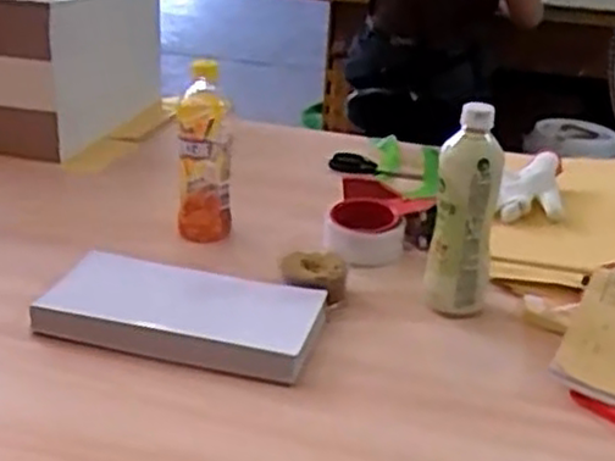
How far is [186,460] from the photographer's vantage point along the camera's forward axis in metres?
0.684

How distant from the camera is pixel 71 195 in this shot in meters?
1.200

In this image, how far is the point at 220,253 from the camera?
105.9cm

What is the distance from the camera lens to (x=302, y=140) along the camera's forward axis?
1.368m

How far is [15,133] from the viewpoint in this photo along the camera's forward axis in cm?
126.5

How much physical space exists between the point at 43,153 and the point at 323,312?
59.0 cm

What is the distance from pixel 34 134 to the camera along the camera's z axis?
1.257m

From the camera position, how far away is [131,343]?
80.8 cm

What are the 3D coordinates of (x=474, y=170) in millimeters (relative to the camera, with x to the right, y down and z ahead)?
(163, -59, 849)

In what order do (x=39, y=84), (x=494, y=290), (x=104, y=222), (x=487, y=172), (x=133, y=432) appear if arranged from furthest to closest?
(x=39, y=84) → (x=104, y=222) → (x=494, y=290) → (x=487, y=172) → (x=133, y=432)

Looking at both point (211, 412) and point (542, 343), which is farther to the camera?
point (542, 343)

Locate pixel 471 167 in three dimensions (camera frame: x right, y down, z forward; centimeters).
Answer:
(16.1, -6.2, 85.1)

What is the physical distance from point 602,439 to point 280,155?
2.294ft

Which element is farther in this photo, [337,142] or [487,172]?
[337,142]

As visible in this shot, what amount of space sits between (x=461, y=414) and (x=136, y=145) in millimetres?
766

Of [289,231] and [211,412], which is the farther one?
[289,231]

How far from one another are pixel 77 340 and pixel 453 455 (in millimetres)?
362

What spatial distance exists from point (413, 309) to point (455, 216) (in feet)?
0.395

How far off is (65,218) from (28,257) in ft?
0.642

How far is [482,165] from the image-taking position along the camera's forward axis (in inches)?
32.85

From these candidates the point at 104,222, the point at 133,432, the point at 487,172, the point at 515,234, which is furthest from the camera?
the point at 104,222

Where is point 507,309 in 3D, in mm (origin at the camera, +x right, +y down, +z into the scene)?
(210, 83, 915)

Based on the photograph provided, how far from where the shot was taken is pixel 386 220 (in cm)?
103.3
